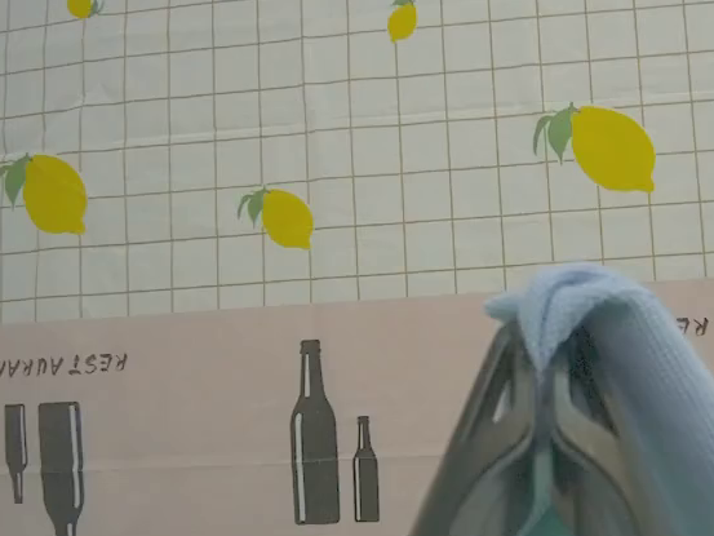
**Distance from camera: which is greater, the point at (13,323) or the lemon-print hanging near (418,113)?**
The point at (13,323) is further.

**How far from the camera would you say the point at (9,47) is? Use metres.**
Its depth is about 0.808m.

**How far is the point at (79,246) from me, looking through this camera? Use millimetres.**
I'd estimate 751mm.

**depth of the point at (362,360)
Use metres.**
The camera is 0.644m from the point at (362,360).

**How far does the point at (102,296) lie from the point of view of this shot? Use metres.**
Its depth is about 0.736m.

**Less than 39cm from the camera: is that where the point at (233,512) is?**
no

